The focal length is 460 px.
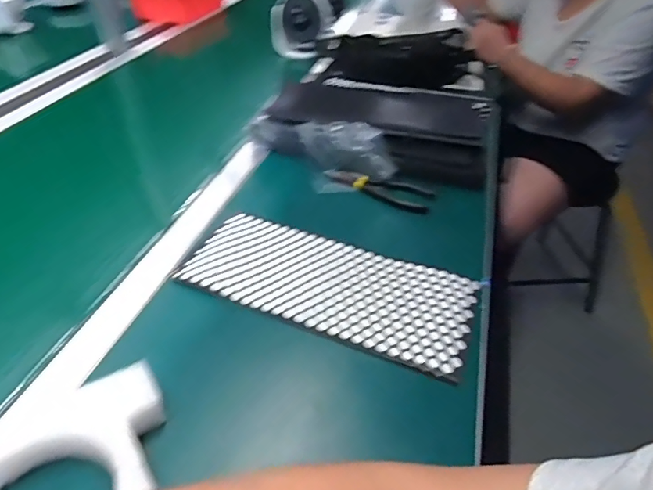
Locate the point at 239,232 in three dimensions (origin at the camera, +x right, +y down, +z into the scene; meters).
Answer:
(-0.108, -0.016, 0.568)

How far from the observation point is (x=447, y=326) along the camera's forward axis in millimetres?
466

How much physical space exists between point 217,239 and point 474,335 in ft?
1.02

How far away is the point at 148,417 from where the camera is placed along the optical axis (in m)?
0.36

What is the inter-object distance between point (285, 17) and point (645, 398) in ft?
5.32

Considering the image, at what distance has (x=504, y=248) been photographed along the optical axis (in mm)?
1454

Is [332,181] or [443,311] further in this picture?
[332,181]

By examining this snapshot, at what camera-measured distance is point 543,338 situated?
159.4cm

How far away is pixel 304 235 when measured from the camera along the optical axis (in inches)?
22.25

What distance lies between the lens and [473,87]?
943 millimetres

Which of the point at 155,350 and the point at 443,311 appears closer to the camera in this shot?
the point at 155,350

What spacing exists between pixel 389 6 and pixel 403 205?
0.88m

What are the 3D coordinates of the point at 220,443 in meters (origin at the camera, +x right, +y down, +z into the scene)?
(-0.089, 0.165, 0.379)

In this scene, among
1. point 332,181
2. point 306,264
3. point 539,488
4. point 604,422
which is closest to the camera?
point 539,488

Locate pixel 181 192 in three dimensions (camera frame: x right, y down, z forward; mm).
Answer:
(-411, -149, 1282)

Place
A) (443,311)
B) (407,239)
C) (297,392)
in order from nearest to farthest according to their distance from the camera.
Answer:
1. (297,392)
2. (443,311)
3. (407,239)

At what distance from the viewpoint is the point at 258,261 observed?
528 millimetres

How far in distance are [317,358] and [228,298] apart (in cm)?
12.0

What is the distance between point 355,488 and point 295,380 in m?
0.14

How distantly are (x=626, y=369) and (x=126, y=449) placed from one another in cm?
169.3

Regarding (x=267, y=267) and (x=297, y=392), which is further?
(x=267, y=267)

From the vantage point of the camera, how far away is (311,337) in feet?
1.48

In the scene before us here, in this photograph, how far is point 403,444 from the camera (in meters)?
0.39
